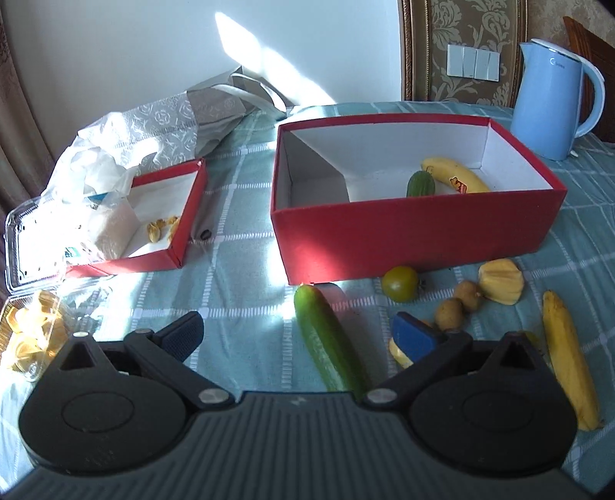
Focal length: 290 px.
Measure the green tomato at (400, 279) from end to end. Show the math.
True span ≈ 3.4 cm
Edges: (400, 265), (400, 302)
Span in pixels = 302 - 265 = 37 px
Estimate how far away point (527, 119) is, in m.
0.39
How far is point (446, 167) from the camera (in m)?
0.34
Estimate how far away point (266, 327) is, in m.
0.26
